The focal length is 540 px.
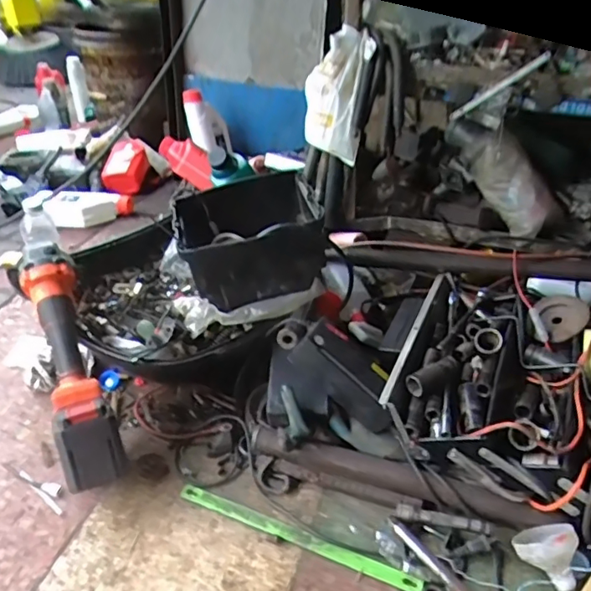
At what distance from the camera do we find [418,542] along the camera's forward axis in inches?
27.22

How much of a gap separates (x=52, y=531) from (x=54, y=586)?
7.5 cm

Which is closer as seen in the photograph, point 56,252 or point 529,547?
point 529,547

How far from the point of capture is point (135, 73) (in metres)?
1.673

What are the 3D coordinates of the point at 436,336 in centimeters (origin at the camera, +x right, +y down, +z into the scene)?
(23.3, 6.8, 89.2)

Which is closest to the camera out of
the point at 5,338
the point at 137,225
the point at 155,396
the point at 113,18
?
the point at 155,396

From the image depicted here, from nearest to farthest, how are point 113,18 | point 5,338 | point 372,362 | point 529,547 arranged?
point 529,547, point 372,362, point 5,338, point 113,18

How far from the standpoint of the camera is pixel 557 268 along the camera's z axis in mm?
960

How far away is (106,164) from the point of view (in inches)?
62.67

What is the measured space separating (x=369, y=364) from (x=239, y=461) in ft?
0.783

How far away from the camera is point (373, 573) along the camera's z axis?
670 millimetres

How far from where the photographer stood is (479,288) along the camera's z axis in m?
1.028

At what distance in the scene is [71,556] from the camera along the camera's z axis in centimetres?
67.3

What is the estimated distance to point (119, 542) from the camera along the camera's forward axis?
0.691m

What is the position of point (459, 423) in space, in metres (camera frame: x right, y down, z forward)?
(0.227, 0.176, 0.746)

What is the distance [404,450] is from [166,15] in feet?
3.968

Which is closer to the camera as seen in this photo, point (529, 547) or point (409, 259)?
point (529, 547)

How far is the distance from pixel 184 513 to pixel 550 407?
536 millimetres

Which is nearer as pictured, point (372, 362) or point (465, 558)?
point (465, 558)

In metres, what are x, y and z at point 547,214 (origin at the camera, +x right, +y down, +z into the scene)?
(0.520, -0.167, 1.117)

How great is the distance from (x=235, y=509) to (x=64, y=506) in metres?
0.231

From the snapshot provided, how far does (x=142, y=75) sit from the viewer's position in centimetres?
168.2

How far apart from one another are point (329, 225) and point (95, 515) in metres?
0.733
